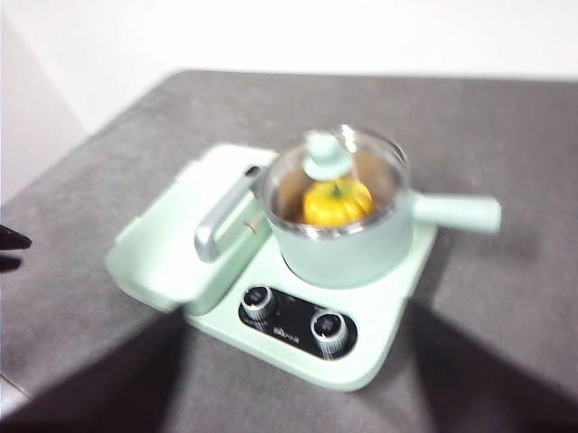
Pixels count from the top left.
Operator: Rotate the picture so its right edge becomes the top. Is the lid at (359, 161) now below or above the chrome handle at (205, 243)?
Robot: above
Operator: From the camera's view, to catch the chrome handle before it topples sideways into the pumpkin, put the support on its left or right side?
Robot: right
